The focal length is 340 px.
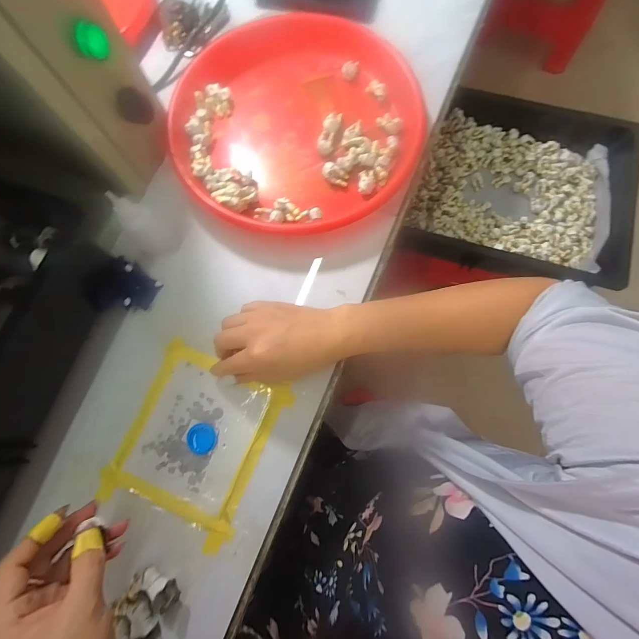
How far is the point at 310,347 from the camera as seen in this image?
0.29m

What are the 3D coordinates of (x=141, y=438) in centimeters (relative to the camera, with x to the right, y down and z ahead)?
(-18.1, 12.1, 34.4)

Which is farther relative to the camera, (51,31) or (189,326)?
(189,326)

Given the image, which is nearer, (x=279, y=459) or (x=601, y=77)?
(x=279, y=459)

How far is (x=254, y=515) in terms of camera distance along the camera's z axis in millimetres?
328

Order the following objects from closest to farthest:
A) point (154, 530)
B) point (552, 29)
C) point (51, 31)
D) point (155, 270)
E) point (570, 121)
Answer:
1. point (51, 31)
2. point (154, 530)
3. point (155, 270)
4. point (570, 121)
5. point (552, 29)

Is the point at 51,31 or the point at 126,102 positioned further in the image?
the point at 126,102

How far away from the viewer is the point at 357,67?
42.5cm

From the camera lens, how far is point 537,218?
25.25 inches

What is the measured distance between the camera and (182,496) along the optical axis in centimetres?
33.4

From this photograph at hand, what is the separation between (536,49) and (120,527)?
2.08 metres

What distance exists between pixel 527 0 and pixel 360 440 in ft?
6.14

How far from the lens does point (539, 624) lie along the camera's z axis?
0.16 m

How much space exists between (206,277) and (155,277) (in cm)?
5.4

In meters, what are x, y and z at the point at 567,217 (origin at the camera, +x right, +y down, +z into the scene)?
(0.470, -0.194, 0.637)

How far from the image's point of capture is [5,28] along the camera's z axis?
23.5cm

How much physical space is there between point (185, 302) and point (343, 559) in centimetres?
31.9

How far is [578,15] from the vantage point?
131.7 centimetres

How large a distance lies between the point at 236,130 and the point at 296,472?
41.4 cm

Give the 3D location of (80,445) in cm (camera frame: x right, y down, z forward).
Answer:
(-25.8, 13.5, 36.4)

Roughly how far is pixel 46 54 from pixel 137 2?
33.8 cm

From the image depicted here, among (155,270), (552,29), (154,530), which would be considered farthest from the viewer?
(552,29)

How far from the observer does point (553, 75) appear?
1.49 metres
